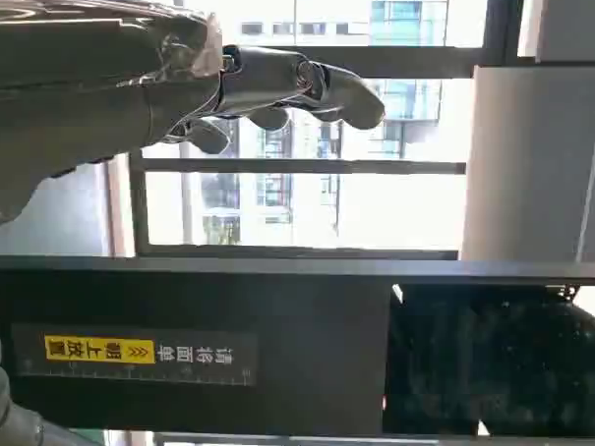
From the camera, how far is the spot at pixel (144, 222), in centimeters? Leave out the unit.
248.0

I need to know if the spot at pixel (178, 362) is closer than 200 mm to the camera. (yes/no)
no

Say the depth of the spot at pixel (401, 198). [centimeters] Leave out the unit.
241.8

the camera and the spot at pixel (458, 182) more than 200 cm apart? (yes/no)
yes

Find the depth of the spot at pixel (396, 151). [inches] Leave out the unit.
92.9

